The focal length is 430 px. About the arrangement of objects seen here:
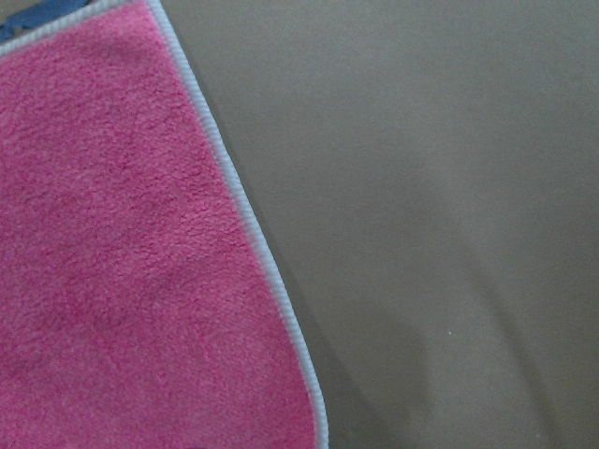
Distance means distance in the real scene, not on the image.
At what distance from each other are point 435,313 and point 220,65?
14.3 centimetres

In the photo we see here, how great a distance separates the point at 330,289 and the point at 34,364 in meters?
0.133

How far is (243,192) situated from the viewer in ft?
0.615

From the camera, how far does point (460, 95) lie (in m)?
0.186

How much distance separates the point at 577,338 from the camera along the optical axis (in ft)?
0.591

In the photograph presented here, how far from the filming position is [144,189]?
0.617ft

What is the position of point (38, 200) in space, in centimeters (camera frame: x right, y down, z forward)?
(-11.5, -1.0, 19.0)

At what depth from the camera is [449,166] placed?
0.185m

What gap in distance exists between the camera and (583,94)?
0.184 m

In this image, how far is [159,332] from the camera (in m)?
0.186

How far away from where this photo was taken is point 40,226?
0.189 m

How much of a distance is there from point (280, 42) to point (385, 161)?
70 mm

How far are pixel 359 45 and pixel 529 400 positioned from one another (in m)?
0.168

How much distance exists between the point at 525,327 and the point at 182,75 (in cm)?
18.2

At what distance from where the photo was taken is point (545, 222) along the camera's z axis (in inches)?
7.18

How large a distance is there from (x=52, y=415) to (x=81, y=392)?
1.7 centimetres

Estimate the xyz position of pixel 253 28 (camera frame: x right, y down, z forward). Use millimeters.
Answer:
(-21, -86, 192)

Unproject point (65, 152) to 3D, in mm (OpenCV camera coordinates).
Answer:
(-103, -31, 190)
